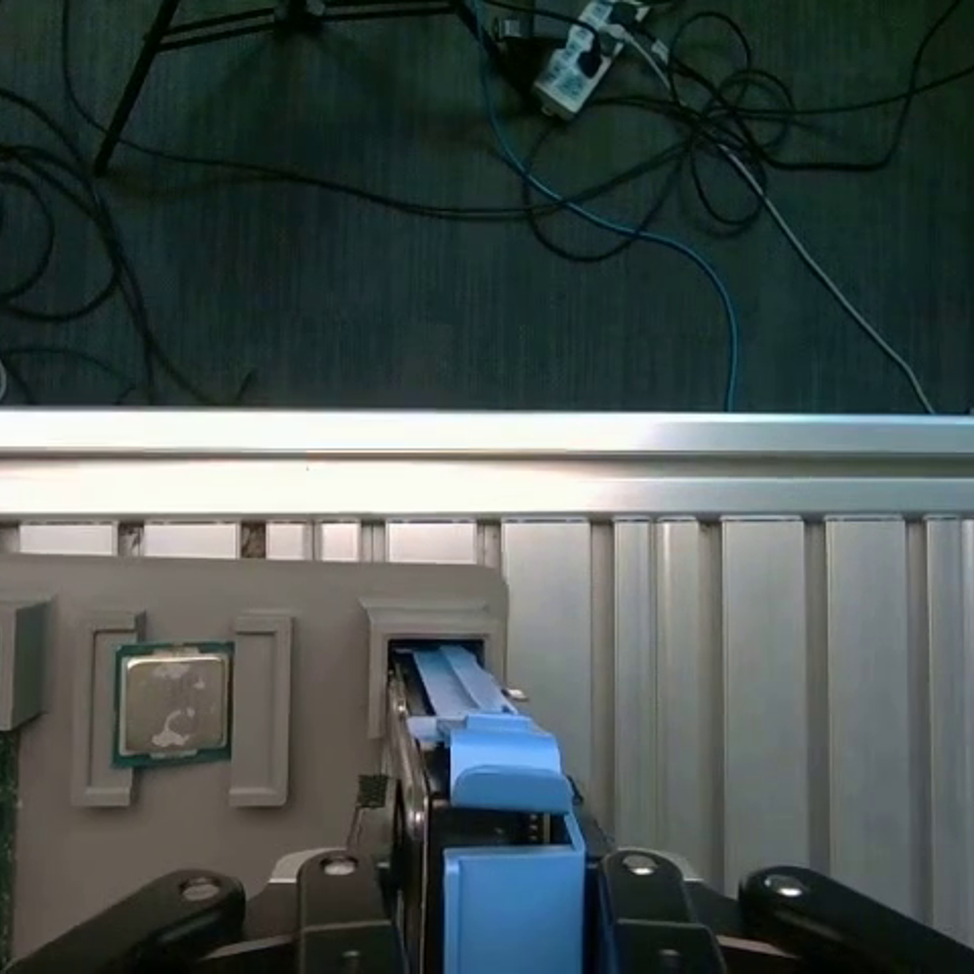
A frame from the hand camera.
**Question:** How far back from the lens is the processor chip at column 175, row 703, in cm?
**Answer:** 24.9 cm

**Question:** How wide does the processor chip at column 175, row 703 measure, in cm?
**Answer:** 3.3 cm

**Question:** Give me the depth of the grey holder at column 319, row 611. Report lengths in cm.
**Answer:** 26.2 cm

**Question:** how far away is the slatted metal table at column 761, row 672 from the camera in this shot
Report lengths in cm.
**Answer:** 28.7 cm

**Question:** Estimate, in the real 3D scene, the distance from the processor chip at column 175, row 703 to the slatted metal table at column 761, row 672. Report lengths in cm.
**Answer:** 20.2 cm

